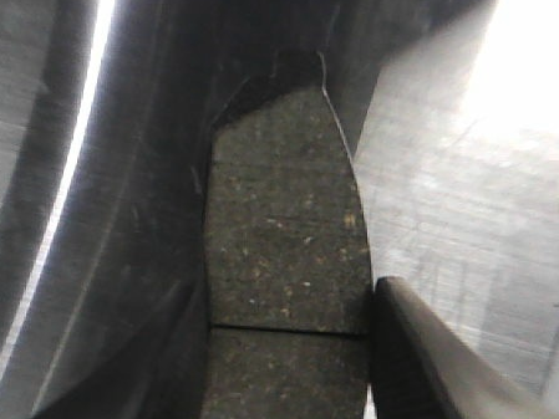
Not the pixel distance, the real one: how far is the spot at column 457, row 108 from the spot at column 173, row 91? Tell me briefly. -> Close to 70 millimetres.
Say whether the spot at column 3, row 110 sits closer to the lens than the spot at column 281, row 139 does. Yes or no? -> no
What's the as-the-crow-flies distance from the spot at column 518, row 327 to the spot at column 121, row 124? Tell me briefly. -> Looks like 113 millimetres.
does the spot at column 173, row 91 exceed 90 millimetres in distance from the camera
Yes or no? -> yes
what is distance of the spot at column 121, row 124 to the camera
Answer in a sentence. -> Its depth is about 152 millimetres.
